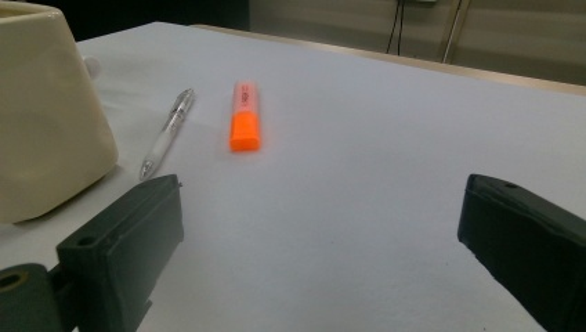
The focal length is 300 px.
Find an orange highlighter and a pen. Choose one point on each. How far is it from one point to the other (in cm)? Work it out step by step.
Orange highlighter: pixel (245, 133), depth ≈ 24.1 cm
Pen: pixel (185, 97), depth ≈ 30.5 cm
Offset in the image plane ≈ 8.3 cm
Depth offset = 30.5 - 24.1 = 6.4 cm
Straight-line distance = sqrt(offset in the image plane^2 + depth offset^2) = sqrt(8.3^2 + 6.4^2) = 10.5 cm
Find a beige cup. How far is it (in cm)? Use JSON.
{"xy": [57, 147], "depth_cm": 17.2}
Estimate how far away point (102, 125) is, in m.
0.20
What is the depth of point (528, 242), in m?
0.07
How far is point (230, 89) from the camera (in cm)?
34.1
